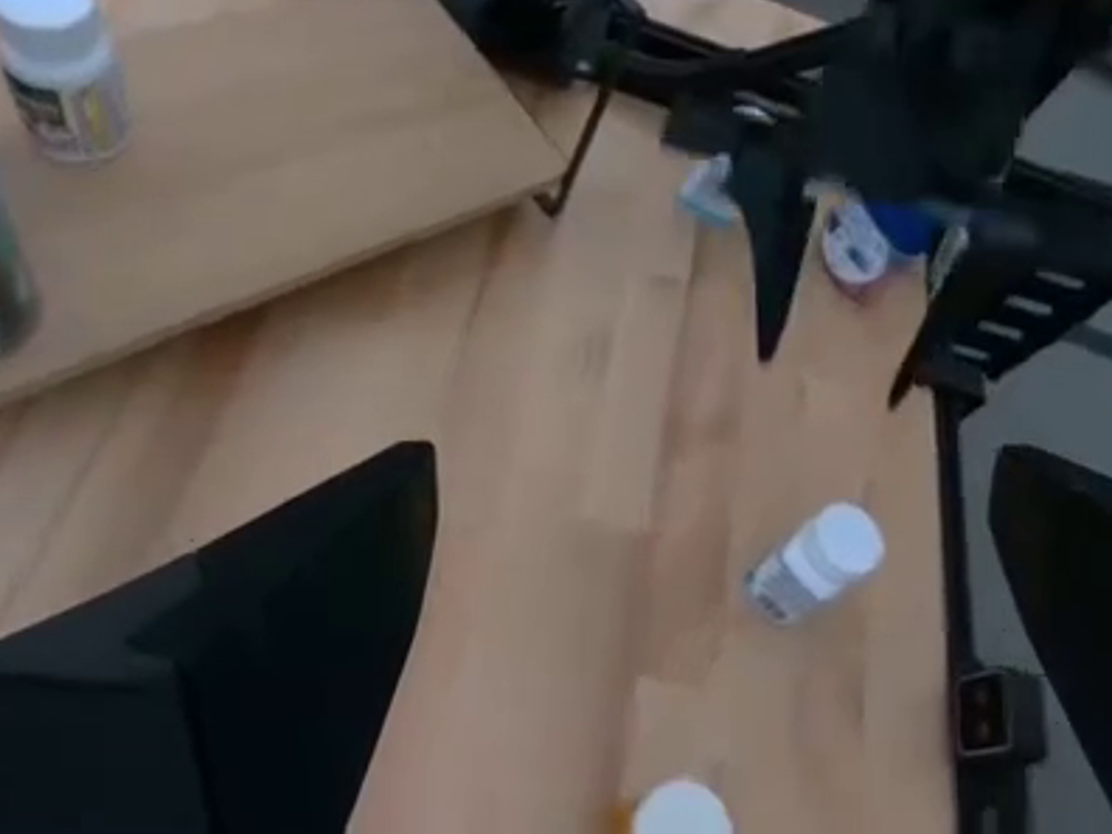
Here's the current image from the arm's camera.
Planning a pinch grasp on the white-capped bottle located at [832, 551]: how wide is it, in cm? Tell me briefly.
3.8 centimeters
distance from camera to the white-capped bottle located at [832, 551], in cm? Tell me briefly.
I'd say 47.7 centimeters.
